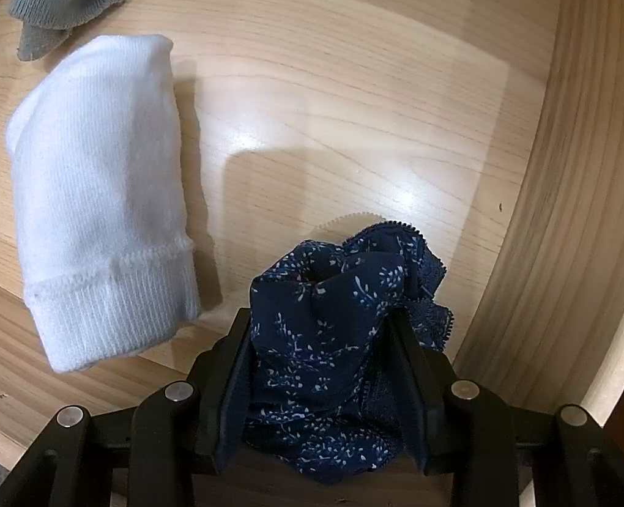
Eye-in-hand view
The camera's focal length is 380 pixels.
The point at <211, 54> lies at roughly 13.4 cm from the camera.
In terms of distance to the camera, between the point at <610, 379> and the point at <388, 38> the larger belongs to the point at <388, 38>.
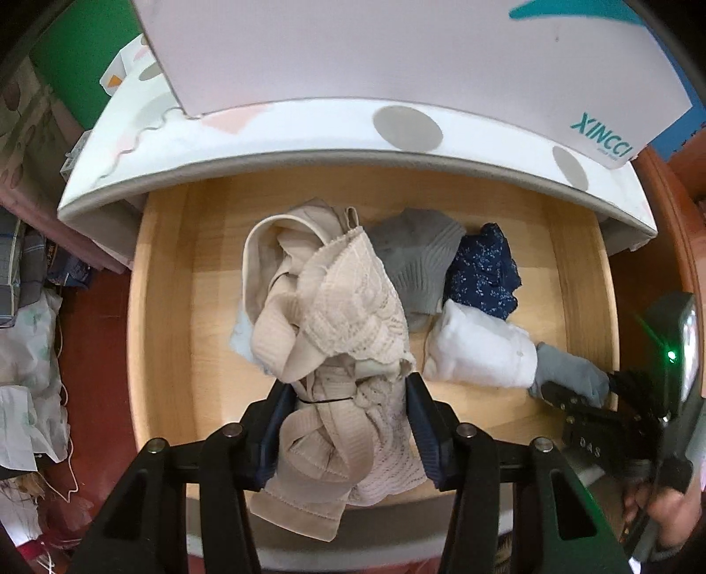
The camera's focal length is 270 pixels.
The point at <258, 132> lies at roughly 9.5 cm from the camera.
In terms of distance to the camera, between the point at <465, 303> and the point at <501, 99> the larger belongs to the point at <465, 303>.
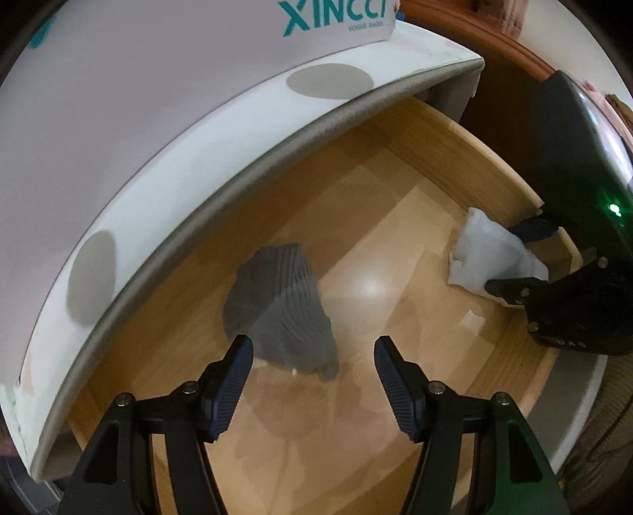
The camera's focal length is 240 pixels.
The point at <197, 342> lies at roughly 18.5 cm from the camera.
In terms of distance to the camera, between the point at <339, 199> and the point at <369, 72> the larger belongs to the point at <339, 199>.
